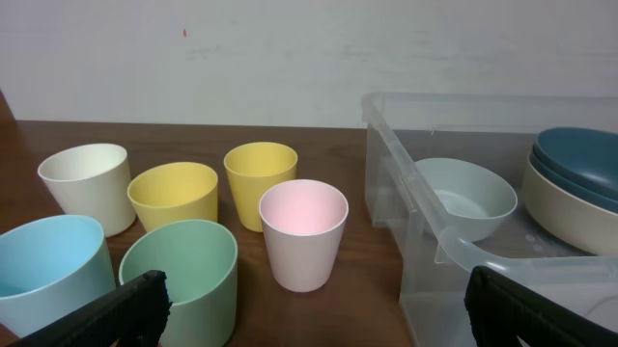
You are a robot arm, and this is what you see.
If the mint cup at pixel 189,250 were exchanged with the pink cup at pixel 303,203, would the mint cup at pixel 189,250 have to travel rightward in the camera's view?
Yes

If this photo were flipped top-to-bottom, would the pink cup at pixel 303,203 appear to the right or left of the mint cup at pixel 189,250?
Right

